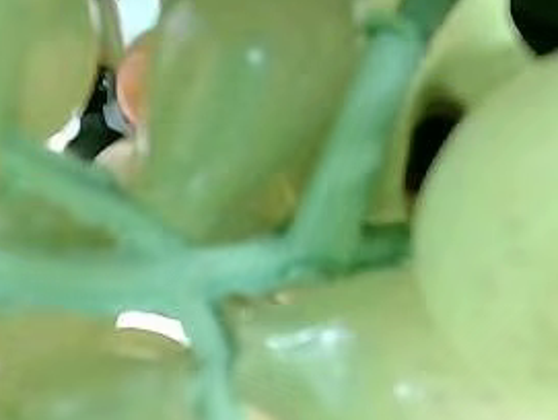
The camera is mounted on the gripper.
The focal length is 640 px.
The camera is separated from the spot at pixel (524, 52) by 0.077m.
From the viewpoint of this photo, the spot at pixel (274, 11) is 0.082m away.
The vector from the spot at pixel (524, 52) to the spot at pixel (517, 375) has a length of 0.037m.
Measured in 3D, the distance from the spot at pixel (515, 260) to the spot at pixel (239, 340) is 0.033m.
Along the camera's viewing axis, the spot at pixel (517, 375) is 0.067m out.
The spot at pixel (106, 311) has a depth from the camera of 0.080m.
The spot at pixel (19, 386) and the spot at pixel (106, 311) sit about 0.013m from each other.
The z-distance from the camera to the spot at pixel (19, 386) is 0.078m.
